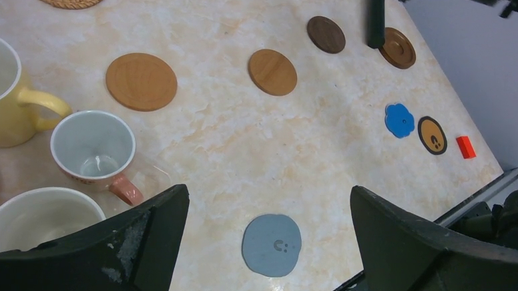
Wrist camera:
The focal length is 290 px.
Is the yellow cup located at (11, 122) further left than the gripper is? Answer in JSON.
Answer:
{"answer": true}
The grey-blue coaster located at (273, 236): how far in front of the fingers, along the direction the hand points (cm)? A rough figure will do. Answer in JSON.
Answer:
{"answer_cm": 9}
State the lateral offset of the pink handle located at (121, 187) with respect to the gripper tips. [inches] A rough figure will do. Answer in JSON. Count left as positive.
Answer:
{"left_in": 6}
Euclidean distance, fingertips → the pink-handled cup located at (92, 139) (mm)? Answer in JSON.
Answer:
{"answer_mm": 249}
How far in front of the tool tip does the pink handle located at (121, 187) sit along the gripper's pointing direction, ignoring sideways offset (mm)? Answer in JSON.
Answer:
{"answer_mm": 73}
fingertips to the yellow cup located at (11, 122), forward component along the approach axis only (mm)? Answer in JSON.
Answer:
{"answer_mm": 112}
